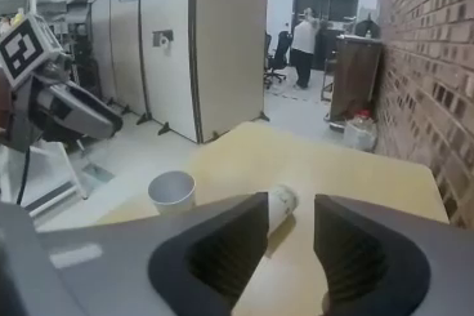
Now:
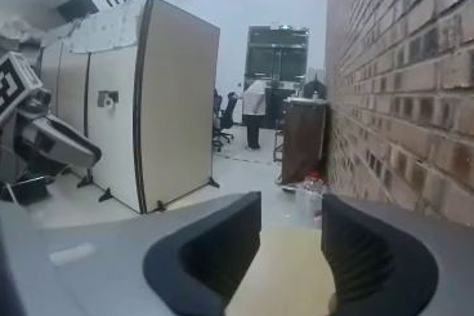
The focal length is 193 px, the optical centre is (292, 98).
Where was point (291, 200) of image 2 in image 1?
[339, 138]
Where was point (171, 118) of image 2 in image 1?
[225, 53]
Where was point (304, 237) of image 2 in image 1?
[367, 161]
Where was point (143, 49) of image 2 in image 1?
out of view
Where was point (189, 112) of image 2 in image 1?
[242, 48]
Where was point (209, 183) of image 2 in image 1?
[260, 117]
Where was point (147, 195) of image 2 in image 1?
[204, 126]
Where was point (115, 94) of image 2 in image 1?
[169, 33]
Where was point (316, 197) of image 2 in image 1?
[364, 135]
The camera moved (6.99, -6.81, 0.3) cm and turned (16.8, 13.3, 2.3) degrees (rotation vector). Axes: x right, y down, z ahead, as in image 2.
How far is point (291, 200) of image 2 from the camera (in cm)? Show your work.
Same point in image 1: (339, 138)
Lens distortion: too large to triangulate
Depth ≈ 191.0 cm
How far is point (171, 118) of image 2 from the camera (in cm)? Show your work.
Same point in image 1: (225, 53)
Lens distortion: too large to triangulate
Depth ≈ 155.5 cm
